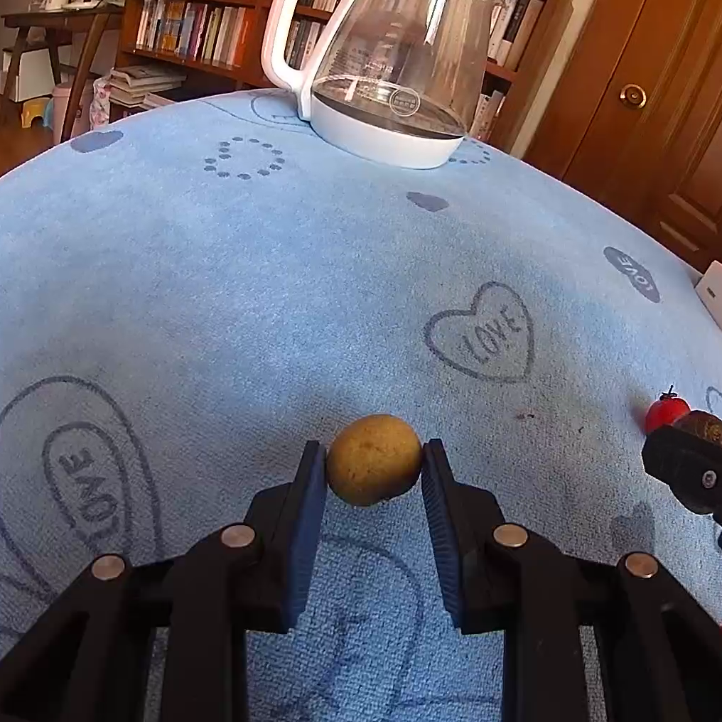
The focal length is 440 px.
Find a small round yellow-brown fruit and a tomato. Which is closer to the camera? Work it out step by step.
Small round yellow-brown fruit: at (376, 454), depth ≈ 11.4 cm
Tomato: at (668, 409), depth ≈ 19.5 cm
Depths: 11.4 < 19.5
Closer to the camera: small round yellow-brown fruit
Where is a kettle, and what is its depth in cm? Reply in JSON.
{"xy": [387, 85], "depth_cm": 31.3}
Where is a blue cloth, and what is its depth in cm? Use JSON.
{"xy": [190, 291], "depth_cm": 17.4}
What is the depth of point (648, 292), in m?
0.334
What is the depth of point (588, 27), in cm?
84.4
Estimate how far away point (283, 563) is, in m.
0.071
